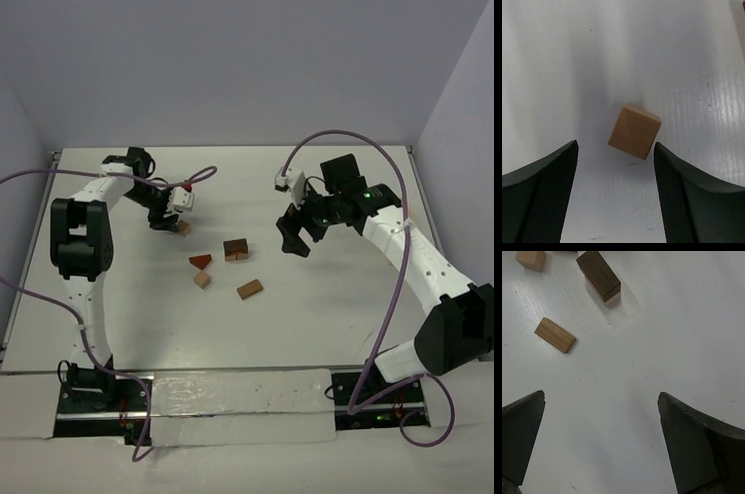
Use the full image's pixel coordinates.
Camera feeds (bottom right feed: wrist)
Which way must you shift to be aligned with the tan bar at [555, 335]: left or right?
Options: left | right
=> left
Tell me the distance from the camera to the tan bar at [555, 335].
Options: 52 centimetres | 87 centimetres | 19 centimetres | 31 centimetres
=> 31 centimetres
Advance the TCP 40 centimetres along its approach direction: would it remain short of the dark block at [598, 273]?
Options: No | Yes
=> No
